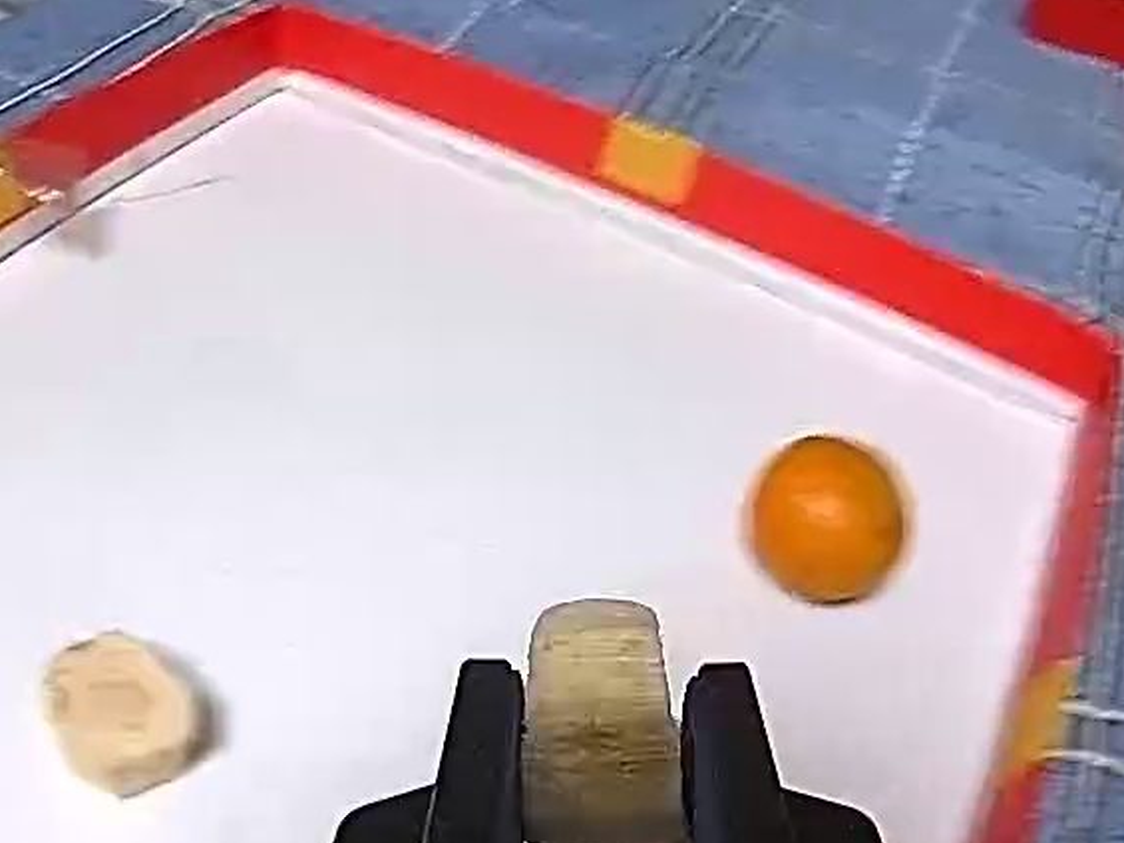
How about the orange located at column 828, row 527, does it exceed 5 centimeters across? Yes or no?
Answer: No
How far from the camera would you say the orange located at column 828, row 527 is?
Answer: 22.9 centimeters
